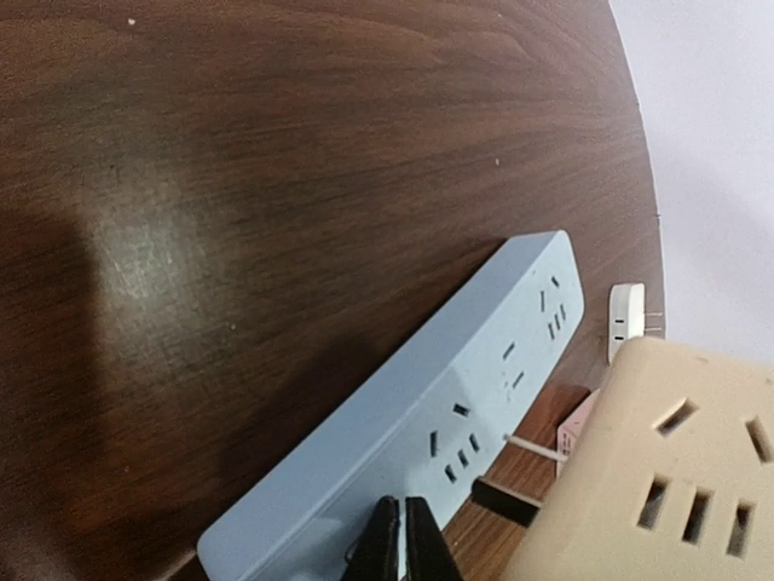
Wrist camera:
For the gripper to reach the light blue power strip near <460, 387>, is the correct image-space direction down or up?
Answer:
Up
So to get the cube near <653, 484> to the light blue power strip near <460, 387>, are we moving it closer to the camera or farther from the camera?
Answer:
Farther
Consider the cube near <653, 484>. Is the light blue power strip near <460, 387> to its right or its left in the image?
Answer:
Left
